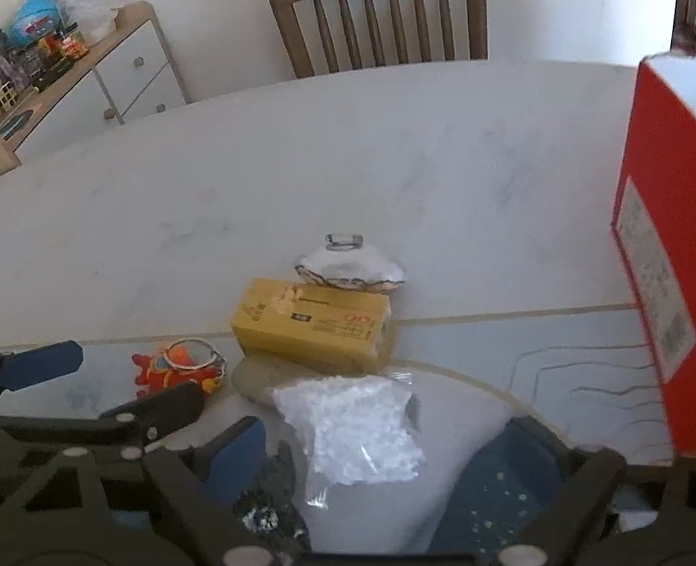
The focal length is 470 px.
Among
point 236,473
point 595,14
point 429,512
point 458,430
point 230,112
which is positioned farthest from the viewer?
point 595,14

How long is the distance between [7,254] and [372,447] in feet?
1.438

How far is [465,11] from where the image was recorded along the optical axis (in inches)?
33.87

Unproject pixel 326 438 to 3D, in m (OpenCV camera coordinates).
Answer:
(-0.009, 0.059, 0.170)

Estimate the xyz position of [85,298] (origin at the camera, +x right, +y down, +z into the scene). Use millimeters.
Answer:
(-195, 8, 306)

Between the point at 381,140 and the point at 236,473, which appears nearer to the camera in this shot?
the point at 236,473

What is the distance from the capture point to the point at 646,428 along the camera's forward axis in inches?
6.52

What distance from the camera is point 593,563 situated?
0.156ft

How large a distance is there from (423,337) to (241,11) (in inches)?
41.02

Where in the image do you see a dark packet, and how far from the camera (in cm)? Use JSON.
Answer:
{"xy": [269, 493], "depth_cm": 17.1}

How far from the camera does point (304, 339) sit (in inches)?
7.86

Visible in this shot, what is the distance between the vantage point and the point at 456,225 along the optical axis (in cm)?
26.6

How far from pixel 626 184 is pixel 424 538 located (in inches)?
7.69

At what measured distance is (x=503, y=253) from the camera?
0.806 ft

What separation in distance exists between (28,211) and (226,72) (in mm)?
800

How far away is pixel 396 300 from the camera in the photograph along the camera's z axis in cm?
24.1

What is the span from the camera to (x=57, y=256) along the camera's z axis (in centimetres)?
35.4

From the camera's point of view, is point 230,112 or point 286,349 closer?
point 286,349
